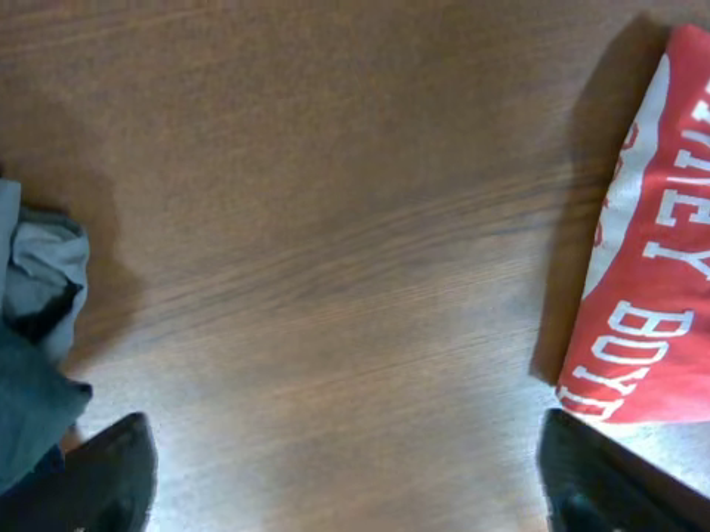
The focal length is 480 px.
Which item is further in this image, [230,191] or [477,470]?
[477,470]

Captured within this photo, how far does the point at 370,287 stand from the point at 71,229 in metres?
0.172

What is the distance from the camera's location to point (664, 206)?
0.267m

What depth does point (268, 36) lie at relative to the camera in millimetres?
250

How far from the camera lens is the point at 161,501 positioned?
0.335 meters

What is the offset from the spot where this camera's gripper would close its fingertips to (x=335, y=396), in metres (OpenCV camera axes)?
(-0.012, 0.054, 0.228)

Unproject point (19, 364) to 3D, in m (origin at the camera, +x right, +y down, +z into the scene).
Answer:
(-0.167, 0.049, 0.235)

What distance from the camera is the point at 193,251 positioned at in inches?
11.09

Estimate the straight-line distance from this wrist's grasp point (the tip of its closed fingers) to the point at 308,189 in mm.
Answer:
200

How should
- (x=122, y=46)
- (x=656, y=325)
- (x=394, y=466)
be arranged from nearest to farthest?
1. (x=122, y=46)
2. (x=656, y=325)
3. (x=394, y=466)

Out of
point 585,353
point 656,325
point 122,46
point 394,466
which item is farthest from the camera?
point 394,466

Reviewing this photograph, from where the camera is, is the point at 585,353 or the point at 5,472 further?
the point at 585,353

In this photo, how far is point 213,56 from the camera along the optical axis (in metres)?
0.250

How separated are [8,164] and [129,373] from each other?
0.138 metres

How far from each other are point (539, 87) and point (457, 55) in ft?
0.169

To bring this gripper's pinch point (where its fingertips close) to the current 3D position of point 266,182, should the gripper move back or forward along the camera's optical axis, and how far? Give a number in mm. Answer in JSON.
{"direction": "forward", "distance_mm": 179}

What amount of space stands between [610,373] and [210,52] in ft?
0.979

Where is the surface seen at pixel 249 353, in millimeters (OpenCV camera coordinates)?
(-68, 56, 306)

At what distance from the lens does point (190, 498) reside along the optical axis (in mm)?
337

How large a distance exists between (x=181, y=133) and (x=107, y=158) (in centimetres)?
4.3

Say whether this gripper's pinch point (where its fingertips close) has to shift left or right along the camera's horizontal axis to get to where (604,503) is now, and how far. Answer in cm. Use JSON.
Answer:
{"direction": "right", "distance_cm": 4.0}

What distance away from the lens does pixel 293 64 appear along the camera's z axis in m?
0.256

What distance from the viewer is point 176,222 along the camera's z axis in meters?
0.275

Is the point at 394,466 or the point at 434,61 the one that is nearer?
the point at 434,61

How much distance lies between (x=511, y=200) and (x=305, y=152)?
12.7cm

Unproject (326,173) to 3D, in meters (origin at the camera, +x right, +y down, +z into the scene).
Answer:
(-0.017, -0.053, 0.276)

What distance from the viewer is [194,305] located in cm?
29.2
